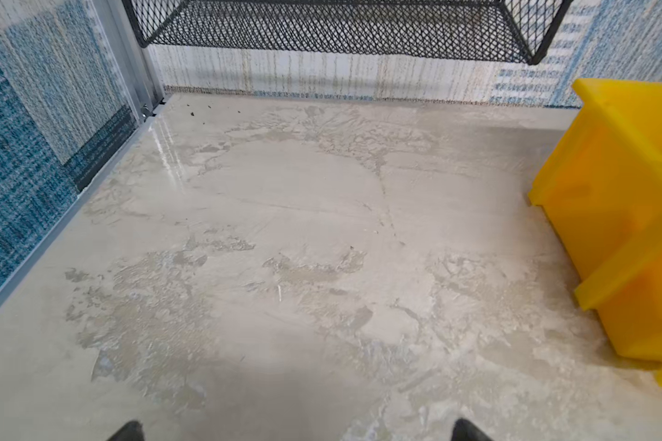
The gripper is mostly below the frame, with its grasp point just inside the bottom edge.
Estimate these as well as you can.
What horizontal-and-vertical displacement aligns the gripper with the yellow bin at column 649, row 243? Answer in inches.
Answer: Right: 6.8 inches and up: 1.0 inches
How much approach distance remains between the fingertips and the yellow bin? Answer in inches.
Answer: 2.9 inches
